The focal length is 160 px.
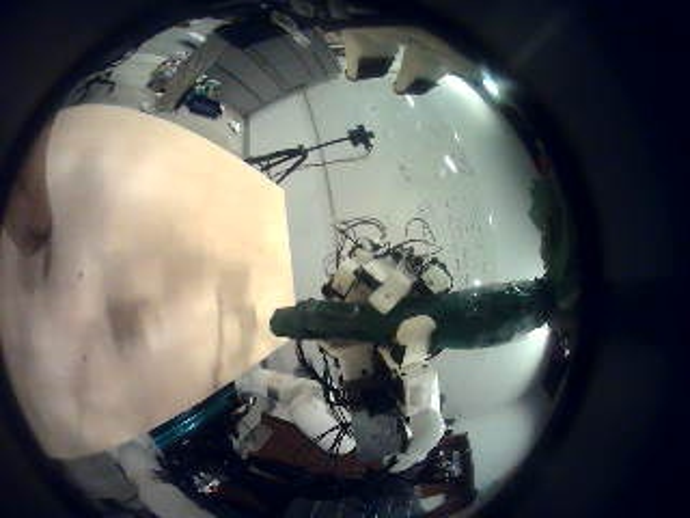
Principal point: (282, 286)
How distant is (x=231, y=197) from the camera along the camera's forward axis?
0.41 metres

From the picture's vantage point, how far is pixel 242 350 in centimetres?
42.2

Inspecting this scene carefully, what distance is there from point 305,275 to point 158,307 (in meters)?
0.80

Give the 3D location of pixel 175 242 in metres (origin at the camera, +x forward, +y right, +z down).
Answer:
(0.280, -0.214, -0.089)

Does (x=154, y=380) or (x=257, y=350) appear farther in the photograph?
(x=257, y=350)

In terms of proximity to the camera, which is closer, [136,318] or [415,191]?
[136,318]

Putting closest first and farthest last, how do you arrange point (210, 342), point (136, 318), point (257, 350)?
point (136, 318)
point (210, 342)
point (257, 350)

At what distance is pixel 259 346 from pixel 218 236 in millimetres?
343

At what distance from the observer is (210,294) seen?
0.35 metres

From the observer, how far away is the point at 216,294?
1.201 feet

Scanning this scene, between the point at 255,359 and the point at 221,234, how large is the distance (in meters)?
0.37

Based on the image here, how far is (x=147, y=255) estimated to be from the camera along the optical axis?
23.1 cm

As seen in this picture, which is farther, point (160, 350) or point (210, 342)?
point (210, 342)

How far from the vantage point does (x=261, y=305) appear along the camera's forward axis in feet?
1.69

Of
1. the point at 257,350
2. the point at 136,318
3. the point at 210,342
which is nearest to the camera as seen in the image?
the point at 136,318

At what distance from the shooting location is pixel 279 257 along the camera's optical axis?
637 millimetres

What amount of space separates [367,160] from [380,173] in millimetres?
119

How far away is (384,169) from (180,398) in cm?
124.2

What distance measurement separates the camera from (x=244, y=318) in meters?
0.44

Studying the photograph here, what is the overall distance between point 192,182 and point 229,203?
122 millimetres

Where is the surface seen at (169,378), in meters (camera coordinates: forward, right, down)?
(0.243, -0.219, 0.176)

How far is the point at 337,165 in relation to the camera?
0.80m

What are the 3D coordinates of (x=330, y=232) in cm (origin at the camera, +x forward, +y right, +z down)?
(85.9, 26.9, -31.1)
